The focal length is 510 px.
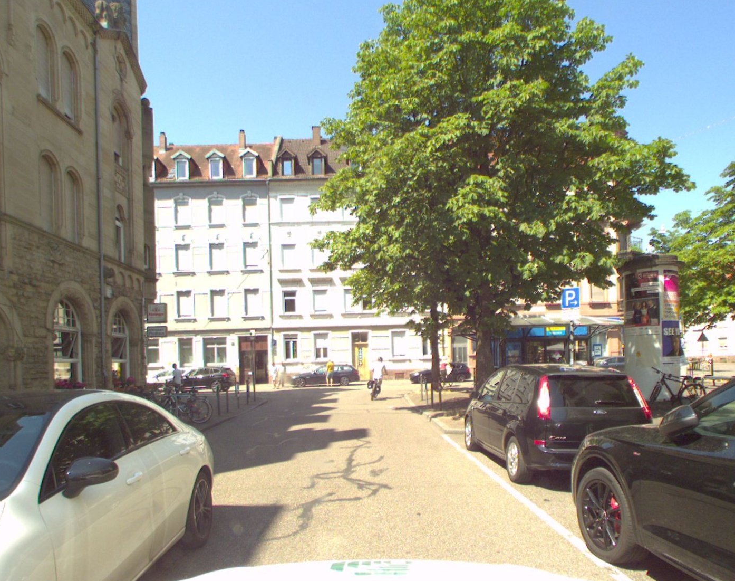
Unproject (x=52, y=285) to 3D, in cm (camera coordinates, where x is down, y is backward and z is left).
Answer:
(-10, -1466, 898)

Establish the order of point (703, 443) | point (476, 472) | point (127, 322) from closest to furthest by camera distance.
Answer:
1. point (703, 443)
2. point (476, 472)
3. point (127, 322)

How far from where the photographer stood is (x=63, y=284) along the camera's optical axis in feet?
49.8

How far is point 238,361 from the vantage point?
39110 millimetres

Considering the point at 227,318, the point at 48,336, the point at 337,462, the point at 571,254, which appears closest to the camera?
the point at 337,462

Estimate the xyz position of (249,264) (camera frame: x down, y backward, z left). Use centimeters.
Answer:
(-183, -4038, 926)

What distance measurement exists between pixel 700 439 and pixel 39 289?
15609 millimetres

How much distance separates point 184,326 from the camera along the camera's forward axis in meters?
39.4

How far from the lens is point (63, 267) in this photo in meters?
15.3

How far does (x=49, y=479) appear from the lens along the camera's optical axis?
2.40 meters

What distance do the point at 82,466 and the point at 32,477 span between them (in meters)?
0.23

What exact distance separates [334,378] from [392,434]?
23.5 meters

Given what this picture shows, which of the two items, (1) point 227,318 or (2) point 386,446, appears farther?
(1) point 227,318

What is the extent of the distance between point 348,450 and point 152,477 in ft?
19.7

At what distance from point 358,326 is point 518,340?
66.7ft

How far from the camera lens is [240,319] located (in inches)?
1559

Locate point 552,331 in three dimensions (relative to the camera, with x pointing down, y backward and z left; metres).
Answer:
(1.70, -20.71, -7.47)

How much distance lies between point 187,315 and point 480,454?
3509 centimetres

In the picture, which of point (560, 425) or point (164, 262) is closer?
point (560, 425)

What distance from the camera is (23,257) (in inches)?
534

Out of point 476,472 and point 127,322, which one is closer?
point 476,472

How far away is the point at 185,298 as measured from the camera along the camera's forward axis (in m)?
39.9

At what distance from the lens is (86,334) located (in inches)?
646
